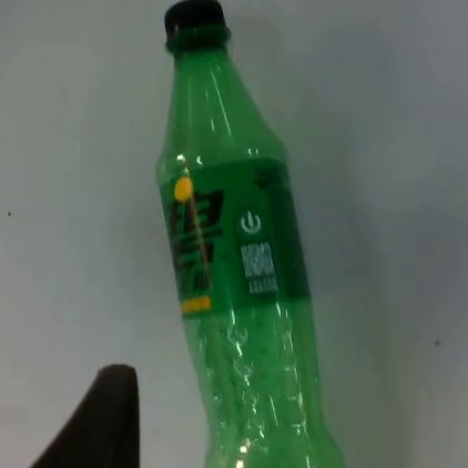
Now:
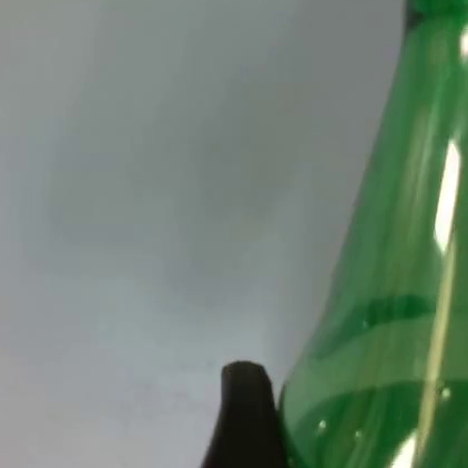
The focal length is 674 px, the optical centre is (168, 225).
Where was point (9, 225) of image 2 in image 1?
[41, 129]
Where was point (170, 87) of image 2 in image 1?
[117, 50]
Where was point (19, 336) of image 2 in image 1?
[49, 188]
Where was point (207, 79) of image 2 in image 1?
[134, 45]
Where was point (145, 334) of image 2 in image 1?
[115, 178]
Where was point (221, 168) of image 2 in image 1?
[145, 87]
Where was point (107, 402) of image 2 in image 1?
[98, 219]
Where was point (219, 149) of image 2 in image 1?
[143, 78]
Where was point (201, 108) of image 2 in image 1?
[133, 59]
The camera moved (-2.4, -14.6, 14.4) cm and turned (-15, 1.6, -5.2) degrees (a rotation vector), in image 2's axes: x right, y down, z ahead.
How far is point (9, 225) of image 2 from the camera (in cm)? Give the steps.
Match in image 1: (41, 129)
Lens distortion: small
With the camera's turn undone = (41, 129) rotated by (15, -1.6, 5.2) degrees = (29, -77)
Parallax in y = -77 - 225 = -302 px
Pixels from centre = -77 - 225 = -302 px
Depth = (focal length × move down - pixels from centre × move ahead) / parallax = (674 × (-14.6) - (-302) × 14.4) / (-302) = (-9840.4 - (-4348.8)) / (-302) = -5491.6 / (-302) = 18.2 cm
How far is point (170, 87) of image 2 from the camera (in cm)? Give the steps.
Match in image 1: (117, 50)
Lens distortion: small
With the camera's turn undone = (117, 50) rotated by (15, -1.6, 5.2) degrees = (118, -163)
Parallax in y = -163 - 87 = -250 px
Pixels from centre = -163 - 225 = -388 px
Depth = (focal length × move down - pixels from centre × move ahead) / parallax = (674 × (-14.6) - (-388) × 14.4) / (-250) = (-9840.4 - (-5587.2)) / (-250) = -4253.2 / (-250) = 17.0 cm
